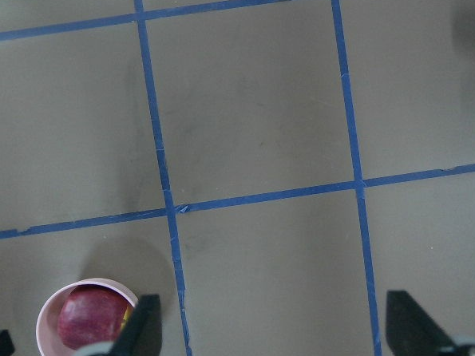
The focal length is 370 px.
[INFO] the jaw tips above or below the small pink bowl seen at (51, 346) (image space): Above.
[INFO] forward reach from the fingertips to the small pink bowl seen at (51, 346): 9.4 inches.
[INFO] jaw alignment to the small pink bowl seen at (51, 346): 9.1 inches left; 6.7 inches down.
